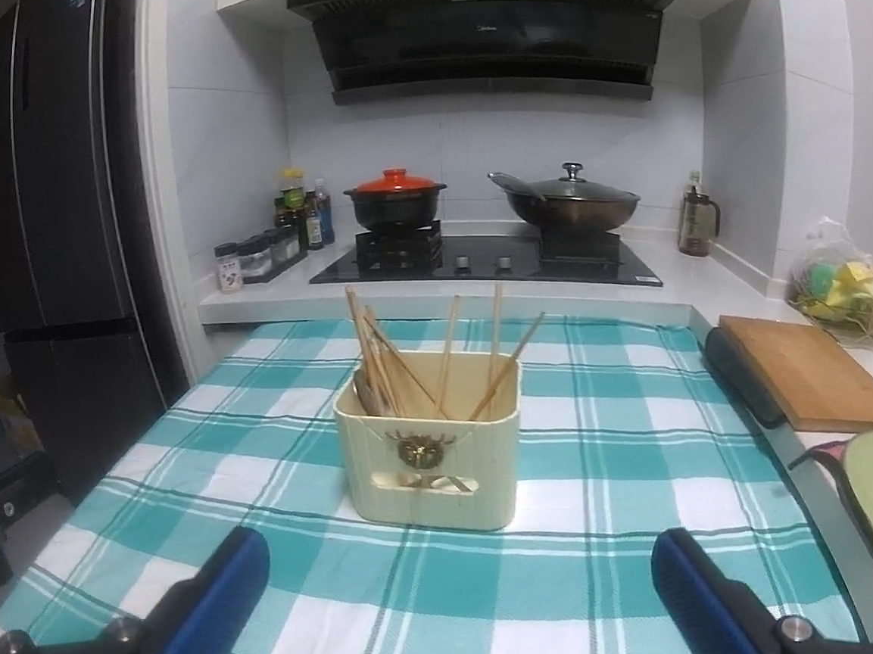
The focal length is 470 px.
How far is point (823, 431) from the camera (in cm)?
40.9
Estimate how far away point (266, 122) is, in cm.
108.4
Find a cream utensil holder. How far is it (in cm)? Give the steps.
Pixel: (400, 464)
Edges: (339, 437), (517, 442)
Size in the image = √((517 − 339)² + (442 − 437)²) = 178 px
Real size ≈ 15.2 cm
Distance from the camera = focal length × real size ÷ size in the image = 470 × 15.2 ÷ 178 = 40.1 cm
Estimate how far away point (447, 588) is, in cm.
36.9
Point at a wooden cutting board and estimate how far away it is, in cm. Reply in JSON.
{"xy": [821, 389], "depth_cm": 45.8}
